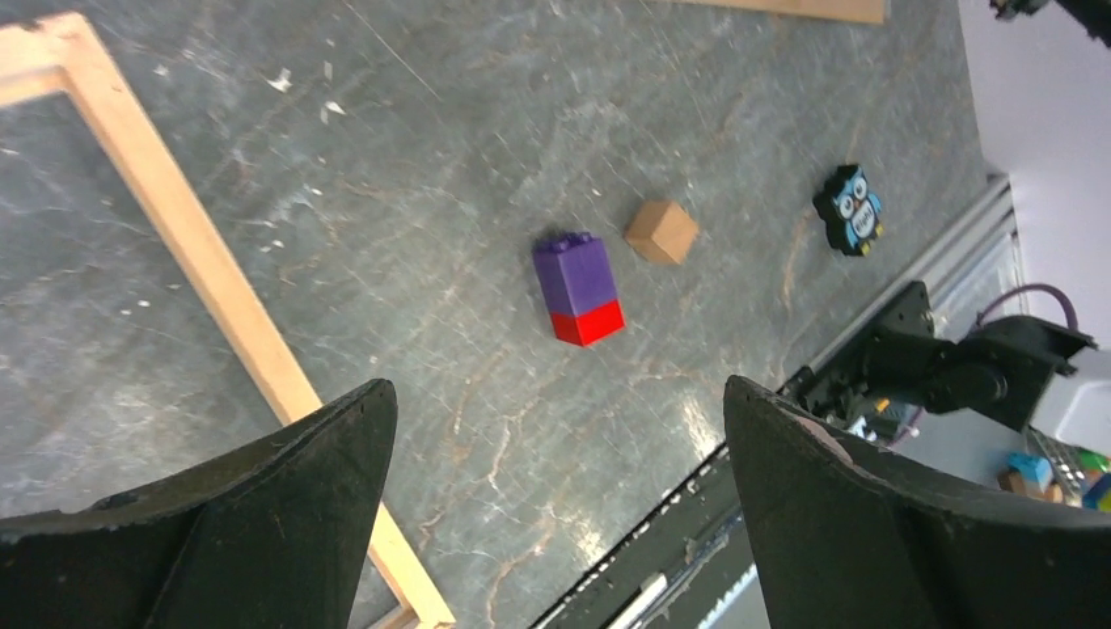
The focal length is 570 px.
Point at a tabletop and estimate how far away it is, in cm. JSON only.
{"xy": [431, 117], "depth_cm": 30.1}
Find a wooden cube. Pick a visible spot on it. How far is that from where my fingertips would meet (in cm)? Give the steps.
Where the fingertips would meet: pixel (556, 387), depth ≈ 14.9 cm
Wooden cube: pixel (660, 231), depth ≈ 35.4 cm
Ahead = object depth - fingertip depth = 35.4 - 14.9 = 20.5 cm
Right of the fingertips ≈ 6.2 cm
Down from the fingertips ≈ -7.2 cm
Straight-line distance = sqrt(ahead^2 + right^2 + down^2) = sqrt(20.5^2 + 6.2^2 + (-7.2)^2) = 22.6 cm
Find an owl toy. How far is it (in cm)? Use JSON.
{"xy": [853, 209], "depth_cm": 46.9}
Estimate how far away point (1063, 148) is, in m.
0.583
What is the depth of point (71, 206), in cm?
23.1
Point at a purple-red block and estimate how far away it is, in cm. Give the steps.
Pixel: (577, 290)
Edge pixels: (544, 297), (612, 277)
Size in pixels = sqrt((612 - 544)^2 + (297 - 277)^2) = 71 px
Real size ≈ 4.3 cm
Distance from the camera = focal length * real size / size in pixels = 570 * 4.3 / 71 = 34.5 cm
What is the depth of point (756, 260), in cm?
44.2
